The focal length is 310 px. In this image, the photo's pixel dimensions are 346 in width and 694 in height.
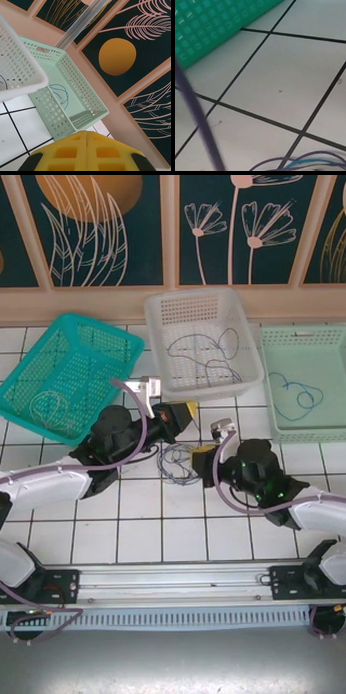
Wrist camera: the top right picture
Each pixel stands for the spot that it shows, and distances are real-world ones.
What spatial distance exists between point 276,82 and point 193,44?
0.108m

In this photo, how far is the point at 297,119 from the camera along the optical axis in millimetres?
258

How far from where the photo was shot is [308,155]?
0.762 feet

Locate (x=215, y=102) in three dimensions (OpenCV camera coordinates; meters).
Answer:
(-0.045, 0.017, 0.310)

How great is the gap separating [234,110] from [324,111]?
0.084m

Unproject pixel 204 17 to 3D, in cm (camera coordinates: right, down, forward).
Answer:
(-5.9, -7.0, 32.8)

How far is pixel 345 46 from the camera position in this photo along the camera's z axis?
29.3 cm

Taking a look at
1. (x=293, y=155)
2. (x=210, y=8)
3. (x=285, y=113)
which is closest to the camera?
(x=293, y=155)

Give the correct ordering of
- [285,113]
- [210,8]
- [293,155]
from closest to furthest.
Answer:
[293,155] < [285,113] < [210,8]

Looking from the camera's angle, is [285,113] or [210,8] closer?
[285,113]

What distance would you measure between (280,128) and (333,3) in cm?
15.6

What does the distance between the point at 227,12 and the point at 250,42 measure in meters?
0.041

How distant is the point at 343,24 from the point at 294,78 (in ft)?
0.245

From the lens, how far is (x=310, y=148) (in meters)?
0.236

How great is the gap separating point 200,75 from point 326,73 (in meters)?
0.142

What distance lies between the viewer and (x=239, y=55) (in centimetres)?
34.4

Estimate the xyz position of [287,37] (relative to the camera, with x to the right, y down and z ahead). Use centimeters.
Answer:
(2.8, -4.9, 33.2)

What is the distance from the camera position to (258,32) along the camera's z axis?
357 millimetres

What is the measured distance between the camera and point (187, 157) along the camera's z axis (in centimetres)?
27.5

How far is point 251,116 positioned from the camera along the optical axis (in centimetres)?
27.9

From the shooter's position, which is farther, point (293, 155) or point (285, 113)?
point (285, 113)

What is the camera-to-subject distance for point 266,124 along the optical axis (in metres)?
0.267
